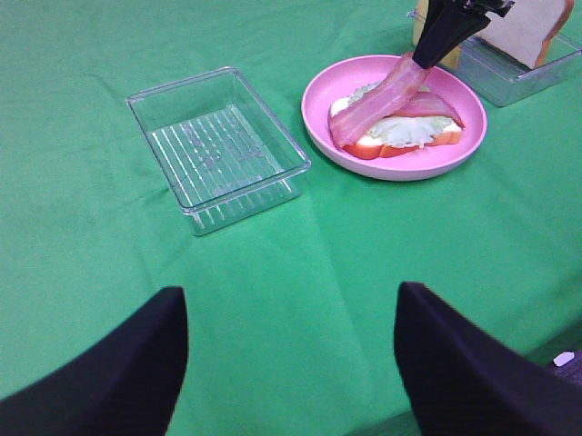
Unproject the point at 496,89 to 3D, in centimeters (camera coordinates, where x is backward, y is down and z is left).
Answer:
(-56.9, -13.7, -26.1)

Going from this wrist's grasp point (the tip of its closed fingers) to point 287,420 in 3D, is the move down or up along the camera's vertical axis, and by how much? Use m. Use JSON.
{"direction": "down", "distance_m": 0.132}

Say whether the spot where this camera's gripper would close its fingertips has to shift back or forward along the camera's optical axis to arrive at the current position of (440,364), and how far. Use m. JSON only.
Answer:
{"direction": "back", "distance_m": 0.029}

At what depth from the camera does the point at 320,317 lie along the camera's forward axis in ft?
1.266

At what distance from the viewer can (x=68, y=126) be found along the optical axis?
0.543m

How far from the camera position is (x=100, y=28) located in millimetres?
692

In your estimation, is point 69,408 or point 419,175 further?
point 419,175

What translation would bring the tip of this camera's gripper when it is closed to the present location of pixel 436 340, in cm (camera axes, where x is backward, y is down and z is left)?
(2.7, -0.2, -3.0)

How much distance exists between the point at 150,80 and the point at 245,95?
6.23 inches

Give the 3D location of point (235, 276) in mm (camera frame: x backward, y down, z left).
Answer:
(-410, 72, 49)

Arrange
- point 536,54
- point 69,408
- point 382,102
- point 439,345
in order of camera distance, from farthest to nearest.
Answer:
point 536,54 > point 382,102 > point 439,345 > point 69,408

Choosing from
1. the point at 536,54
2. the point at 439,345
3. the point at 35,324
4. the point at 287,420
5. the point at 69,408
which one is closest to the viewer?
the point at 69,408

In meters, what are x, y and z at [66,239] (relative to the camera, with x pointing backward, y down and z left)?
(-0.436, 0.040, 0.214)

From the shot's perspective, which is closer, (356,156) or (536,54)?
(356,156)

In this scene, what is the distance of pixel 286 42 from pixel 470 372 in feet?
2.136

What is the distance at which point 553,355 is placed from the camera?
40.3cm

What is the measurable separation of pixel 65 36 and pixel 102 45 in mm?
65

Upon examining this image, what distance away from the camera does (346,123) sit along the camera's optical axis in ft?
1.671

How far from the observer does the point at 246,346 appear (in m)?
0.368

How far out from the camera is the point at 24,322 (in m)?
0.381

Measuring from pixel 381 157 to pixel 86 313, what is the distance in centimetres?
33.3

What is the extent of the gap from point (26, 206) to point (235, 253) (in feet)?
0.733

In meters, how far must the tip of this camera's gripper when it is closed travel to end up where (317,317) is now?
0.275

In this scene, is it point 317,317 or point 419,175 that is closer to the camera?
point 317,317

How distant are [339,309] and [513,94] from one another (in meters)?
0.369

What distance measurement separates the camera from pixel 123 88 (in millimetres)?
594

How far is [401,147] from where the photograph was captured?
49.8cm
